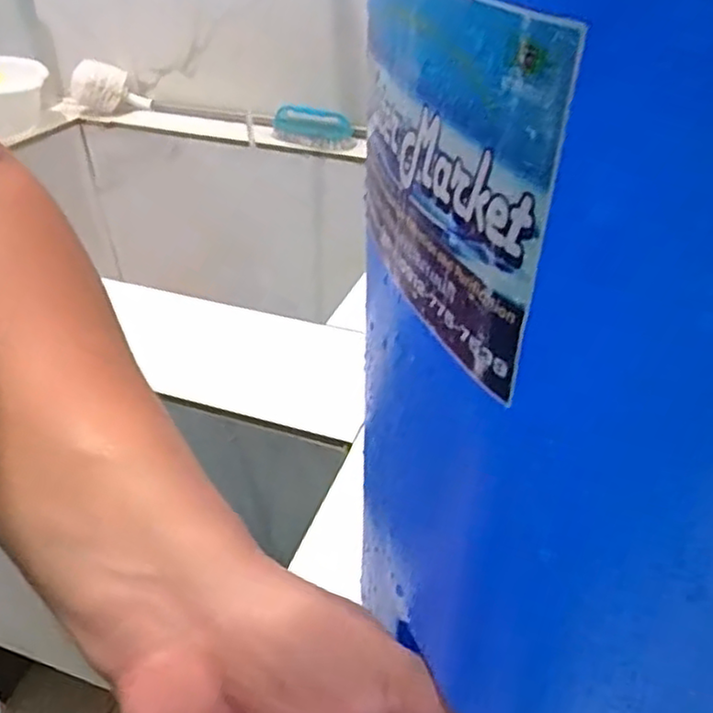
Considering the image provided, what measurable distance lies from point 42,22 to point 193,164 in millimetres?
311

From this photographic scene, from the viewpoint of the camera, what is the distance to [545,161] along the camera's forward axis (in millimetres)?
109

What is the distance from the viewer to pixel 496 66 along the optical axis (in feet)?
0.370

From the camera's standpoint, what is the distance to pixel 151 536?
0.224 metres

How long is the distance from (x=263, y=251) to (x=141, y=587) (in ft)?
2.763

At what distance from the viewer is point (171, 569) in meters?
0.220

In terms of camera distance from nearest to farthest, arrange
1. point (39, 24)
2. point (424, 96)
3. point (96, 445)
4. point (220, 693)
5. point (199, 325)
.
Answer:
point (424, 96) < point (220, 693) < point (96, 445) < point (199, 325) < point (39, 24)

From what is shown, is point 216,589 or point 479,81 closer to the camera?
point 479,81

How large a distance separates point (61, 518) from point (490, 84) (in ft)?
0.617

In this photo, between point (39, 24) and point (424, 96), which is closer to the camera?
point (424, 96)

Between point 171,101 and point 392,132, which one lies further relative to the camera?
point 171,101

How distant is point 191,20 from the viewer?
3.395ft

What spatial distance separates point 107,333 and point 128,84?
922mm

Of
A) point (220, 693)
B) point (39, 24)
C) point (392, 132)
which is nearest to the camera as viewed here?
point (392, 132)

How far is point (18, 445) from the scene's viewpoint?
22.8 cm

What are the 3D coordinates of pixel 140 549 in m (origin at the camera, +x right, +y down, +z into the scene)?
(-0.071, 0.063, 0.221)

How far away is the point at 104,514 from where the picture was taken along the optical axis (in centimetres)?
22.4

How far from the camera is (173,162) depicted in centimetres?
101.2

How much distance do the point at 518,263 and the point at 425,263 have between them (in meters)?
0.036

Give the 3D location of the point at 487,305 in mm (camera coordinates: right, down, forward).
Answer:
(26, -10, 133)

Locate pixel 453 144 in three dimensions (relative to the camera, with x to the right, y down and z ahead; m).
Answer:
(0.019, -0.041, 0.132)

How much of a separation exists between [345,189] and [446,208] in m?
0.814

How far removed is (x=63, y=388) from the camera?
25.3 cm
